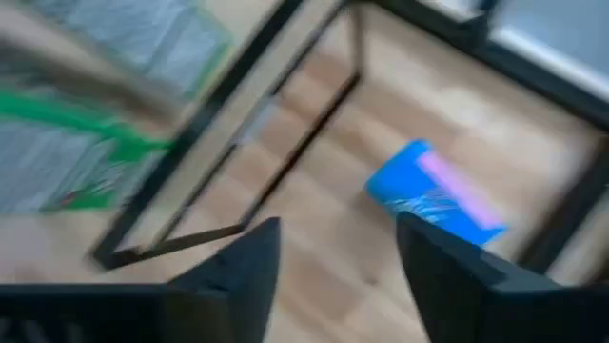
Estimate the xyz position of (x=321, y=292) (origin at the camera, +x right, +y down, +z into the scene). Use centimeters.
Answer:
(1.2, 11.9, 30.6)

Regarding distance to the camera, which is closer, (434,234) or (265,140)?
(434,234)

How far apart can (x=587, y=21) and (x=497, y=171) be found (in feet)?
0.52

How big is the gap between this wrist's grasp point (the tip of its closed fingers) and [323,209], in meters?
0.20

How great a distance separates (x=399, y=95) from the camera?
0.31 meters

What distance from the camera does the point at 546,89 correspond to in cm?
27.2

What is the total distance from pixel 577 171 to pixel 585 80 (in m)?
0.08

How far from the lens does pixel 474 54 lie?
283mm

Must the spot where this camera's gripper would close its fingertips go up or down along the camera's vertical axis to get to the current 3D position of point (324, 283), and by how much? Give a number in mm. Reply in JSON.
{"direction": "down", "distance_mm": 92}

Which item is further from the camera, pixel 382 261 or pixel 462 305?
pixel 382 261

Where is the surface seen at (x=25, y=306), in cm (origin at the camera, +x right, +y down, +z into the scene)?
(-3.3, 1.5, 3.5)

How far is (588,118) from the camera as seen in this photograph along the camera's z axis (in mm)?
268

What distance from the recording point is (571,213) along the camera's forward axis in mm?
266

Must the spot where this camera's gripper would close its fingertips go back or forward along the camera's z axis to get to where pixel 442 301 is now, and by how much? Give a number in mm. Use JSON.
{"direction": "back", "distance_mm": 34}

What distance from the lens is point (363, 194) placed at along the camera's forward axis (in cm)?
30.6

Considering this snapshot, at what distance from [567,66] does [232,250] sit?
333 mm

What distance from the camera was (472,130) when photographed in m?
0.29

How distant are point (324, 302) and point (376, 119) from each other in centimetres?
18.9

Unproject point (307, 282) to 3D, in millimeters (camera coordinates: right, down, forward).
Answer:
(-2, 111, 309)

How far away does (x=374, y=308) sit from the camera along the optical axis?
297mm

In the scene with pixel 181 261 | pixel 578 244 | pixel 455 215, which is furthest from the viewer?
pixel 181 261

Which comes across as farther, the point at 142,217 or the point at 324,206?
the point at 324,206

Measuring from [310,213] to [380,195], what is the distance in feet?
0.45

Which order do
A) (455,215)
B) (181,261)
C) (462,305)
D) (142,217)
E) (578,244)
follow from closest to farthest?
1. (462,305)
2. (142,217)
3. (455,215)
4. (578,244)
5. (181,261)

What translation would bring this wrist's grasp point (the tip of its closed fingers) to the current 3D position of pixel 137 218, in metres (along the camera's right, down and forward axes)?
(-0.092, 0.004, 0.036)

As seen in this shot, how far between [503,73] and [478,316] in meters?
0.29

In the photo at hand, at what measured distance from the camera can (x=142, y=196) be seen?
0.471ft
